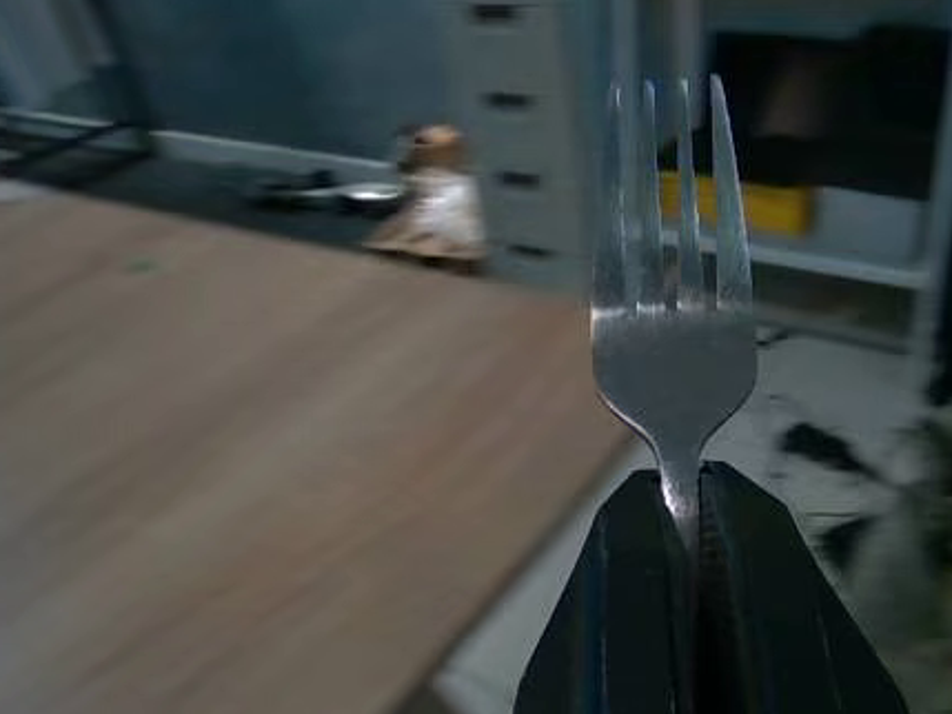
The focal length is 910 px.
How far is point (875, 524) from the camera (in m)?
0.644
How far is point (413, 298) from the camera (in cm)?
43.3
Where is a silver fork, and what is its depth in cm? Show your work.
Pixel: (675, 351)
Edge pixels: (593, 326), (748, 316)
Span in pixels = √((748 - 593)² + (326 - 316)²) = 155 px
Real span ≈ 2.2 cm
Depth = focal length × real span / span in pixels = 910 × 2.2 / 155 = 12.9 cm
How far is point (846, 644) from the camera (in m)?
0.076
